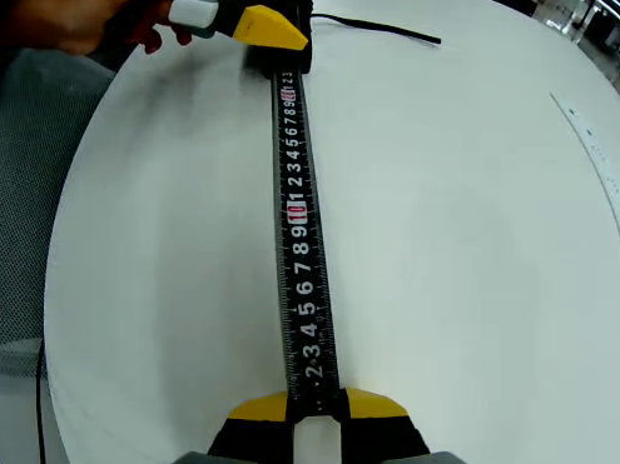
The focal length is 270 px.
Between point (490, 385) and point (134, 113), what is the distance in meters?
0.37

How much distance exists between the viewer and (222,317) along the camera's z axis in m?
0.13

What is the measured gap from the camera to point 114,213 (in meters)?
0.17

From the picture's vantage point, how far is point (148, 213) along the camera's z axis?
0.529 ft

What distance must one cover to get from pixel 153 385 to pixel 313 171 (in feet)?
0.52

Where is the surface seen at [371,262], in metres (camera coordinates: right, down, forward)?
(0.032, 0.015, 0.136)

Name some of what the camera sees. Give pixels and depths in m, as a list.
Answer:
- blade (297,233): 0.128 m

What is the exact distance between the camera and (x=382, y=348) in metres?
0.12

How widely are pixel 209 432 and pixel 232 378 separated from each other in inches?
1.52

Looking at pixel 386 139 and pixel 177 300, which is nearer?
pixel 177 300

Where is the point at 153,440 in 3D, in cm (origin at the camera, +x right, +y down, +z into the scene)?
(-10.3, 12.7, 10.6)

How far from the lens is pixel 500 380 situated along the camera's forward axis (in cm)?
10.4

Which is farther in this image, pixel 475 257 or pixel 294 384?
pixel 475 257

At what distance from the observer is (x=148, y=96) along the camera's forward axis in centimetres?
21.8

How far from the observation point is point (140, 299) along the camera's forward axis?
0.458 feet

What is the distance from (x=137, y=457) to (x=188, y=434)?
0.06m

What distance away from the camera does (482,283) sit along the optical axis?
4.94 inches

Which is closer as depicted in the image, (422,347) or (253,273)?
(422,347)
